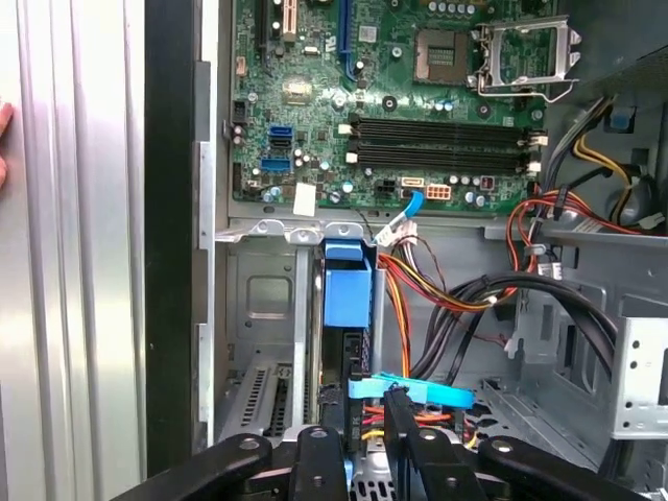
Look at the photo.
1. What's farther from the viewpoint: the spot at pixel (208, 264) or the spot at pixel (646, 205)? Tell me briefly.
That's the spot at pixel (646, 205).
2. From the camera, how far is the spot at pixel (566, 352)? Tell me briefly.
Somewhere near 35.5 centimeters.
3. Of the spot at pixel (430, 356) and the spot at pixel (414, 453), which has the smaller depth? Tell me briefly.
The spot at pixel (414, 453) is closer to the camera.
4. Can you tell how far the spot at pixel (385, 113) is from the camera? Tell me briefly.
Approximately 32.5 centimeters.
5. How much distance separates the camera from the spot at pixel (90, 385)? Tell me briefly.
Looks like 35.1 centimeters.
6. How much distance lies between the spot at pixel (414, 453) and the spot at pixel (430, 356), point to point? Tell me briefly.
Roughly 19.7 centimeters in a straight line.
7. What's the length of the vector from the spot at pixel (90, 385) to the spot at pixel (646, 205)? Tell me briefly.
Somewhere around 49.8 centimeters.
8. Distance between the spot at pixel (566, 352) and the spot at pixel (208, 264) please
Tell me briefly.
It comes to 32.1 centimeters.
